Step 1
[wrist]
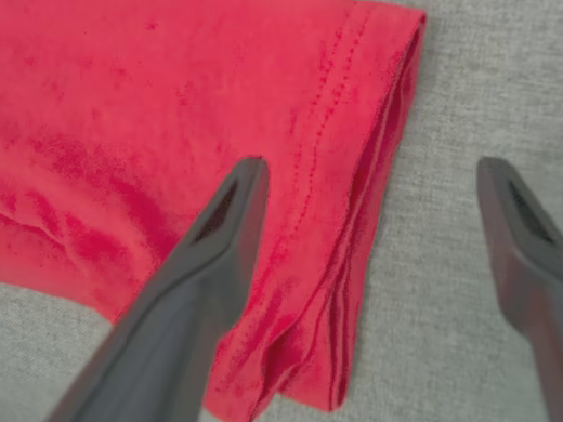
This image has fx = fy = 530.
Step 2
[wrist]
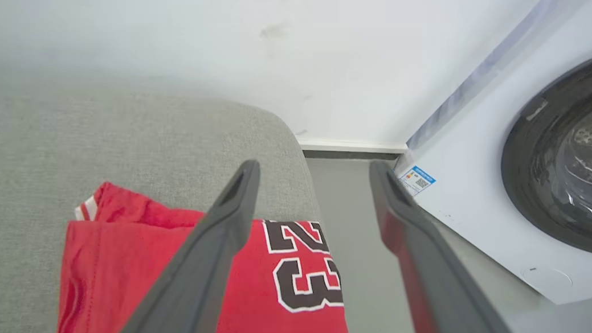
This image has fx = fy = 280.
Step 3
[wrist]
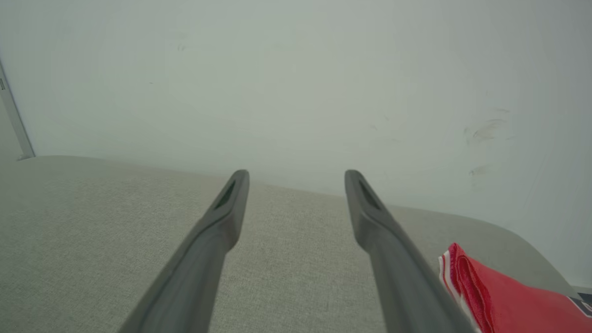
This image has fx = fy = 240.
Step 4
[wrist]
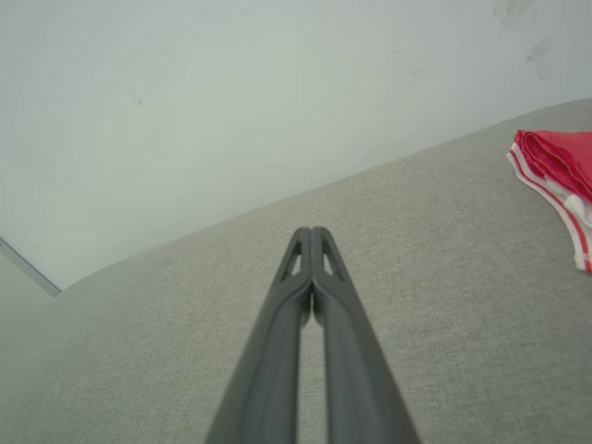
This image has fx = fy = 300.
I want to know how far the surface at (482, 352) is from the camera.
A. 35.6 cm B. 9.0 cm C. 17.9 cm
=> C. 17.9 cm
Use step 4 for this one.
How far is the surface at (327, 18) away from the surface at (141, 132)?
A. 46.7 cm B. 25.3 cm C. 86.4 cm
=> A. 46.7 cm
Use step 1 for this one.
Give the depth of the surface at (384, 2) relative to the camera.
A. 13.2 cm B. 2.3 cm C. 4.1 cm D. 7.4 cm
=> A. 13.2 cm
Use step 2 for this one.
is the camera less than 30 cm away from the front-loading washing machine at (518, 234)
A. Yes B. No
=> B. No
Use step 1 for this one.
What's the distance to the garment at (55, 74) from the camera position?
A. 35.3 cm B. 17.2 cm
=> B. 17.2 cm
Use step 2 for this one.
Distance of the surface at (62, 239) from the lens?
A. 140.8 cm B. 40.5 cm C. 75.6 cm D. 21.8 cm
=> D. 21.8 cm
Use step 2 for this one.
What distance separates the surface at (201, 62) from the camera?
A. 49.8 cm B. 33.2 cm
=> A. 49.8 cm
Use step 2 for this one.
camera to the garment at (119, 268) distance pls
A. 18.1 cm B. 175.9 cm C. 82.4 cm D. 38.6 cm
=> A. 18.1 cm
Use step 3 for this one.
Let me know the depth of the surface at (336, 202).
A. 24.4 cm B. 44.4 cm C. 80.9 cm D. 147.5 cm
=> B. 44.4 cm
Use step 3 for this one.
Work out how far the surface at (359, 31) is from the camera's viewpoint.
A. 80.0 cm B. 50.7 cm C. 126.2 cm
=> B. 50.7 cm
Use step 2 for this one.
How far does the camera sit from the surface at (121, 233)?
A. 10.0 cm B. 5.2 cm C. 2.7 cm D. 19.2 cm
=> D. 19.2 cm
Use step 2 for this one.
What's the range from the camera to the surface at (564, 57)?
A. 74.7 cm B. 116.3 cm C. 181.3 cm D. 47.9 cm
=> D. 47.9 cm
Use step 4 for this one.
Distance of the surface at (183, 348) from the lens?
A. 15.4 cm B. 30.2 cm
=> B. 30.2 cm
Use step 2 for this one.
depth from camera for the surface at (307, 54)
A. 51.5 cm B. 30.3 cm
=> A. 51.5 cm
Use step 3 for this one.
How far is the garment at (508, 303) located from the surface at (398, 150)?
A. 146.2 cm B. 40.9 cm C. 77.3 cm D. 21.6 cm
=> B. 40.9 cm
